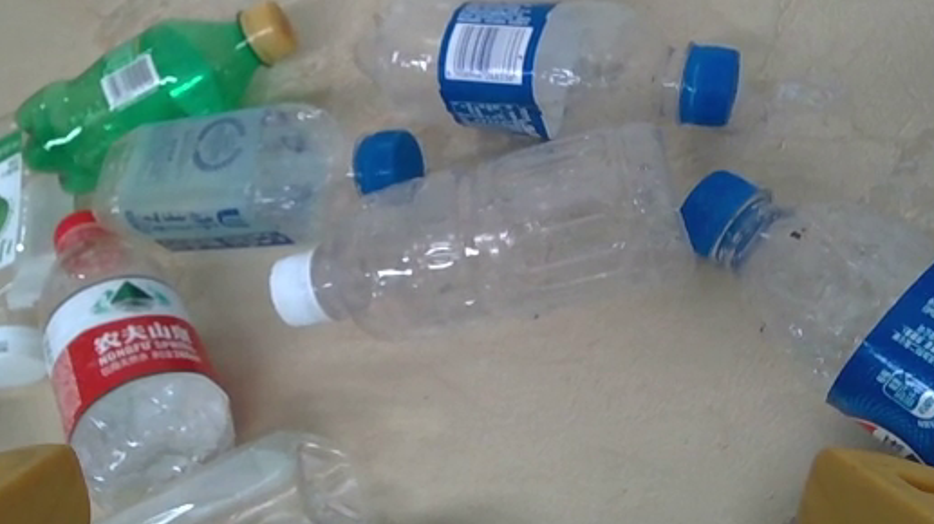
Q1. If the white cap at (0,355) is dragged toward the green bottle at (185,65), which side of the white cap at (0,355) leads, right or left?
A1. Right.

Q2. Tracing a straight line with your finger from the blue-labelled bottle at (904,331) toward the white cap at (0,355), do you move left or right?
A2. Left.

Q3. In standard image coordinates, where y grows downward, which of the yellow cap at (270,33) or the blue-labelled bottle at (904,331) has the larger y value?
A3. The blue-labelled bottle.

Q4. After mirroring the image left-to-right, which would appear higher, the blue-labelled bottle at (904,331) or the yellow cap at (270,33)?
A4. The yellow cap.

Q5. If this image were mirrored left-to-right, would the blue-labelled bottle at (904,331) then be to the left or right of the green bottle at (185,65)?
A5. Left.

